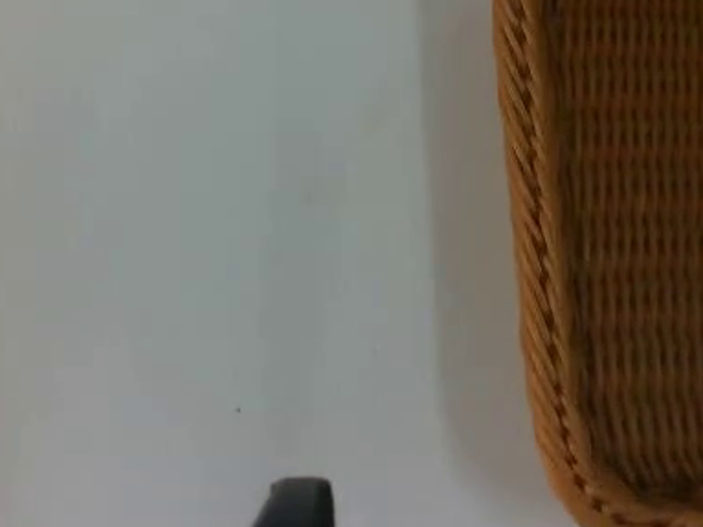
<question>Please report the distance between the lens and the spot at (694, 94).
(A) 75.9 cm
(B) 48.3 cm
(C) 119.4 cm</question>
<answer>B</answer>
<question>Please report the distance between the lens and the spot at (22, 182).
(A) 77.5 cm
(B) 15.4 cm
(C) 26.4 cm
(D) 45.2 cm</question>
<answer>D</answer>
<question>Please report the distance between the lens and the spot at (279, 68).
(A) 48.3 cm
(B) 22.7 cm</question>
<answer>A</answer>
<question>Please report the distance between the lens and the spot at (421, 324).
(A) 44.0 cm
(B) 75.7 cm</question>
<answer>A</answer>
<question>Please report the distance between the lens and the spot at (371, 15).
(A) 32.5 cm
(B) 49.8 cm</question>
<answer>B</answer>
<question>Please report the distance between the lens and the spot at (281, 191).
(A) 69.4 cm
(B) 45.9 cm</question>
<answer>B</answer>
